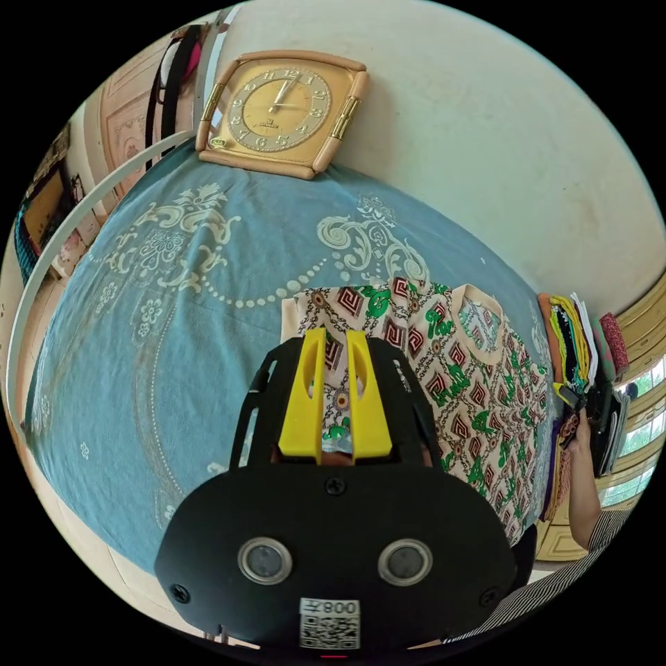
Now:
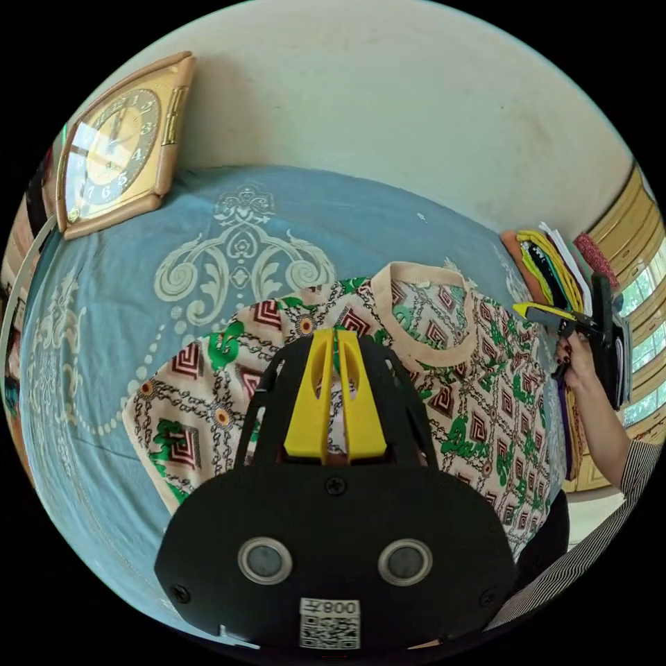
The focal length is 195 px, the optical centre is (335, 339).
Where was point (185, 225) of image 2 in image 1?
[335, 204]
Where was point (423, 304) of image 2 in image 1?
[474, 314]
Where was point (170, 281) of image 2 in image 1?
[330, 235]
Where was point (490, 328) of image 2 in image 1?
[511, 355]
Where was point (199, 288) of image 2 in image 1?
[352, 249]
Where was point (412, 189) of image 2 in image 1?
[480, 237]
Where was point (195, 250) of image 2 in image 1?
[347, 224]
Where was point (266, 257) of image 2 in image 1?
[392, 249]
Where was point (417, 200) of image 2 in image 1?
[482, 247]
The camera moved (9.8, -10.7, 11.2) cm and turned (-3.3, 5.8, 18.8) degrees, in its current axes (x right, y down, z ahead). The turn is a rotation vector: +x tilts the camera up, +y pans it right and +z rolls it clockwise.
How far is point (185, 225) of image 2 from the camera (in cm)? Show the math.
Same point in image 1: (335, 204)
Lens distortion: too large to triangulate
Depth by eye ≈ 20.6 cm
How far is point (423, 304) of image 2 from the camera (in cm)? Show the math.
Same point in image 1: (474, 314)
Lens distortion: too large to triangulate
Depth by eye ≈ 25.7 cm
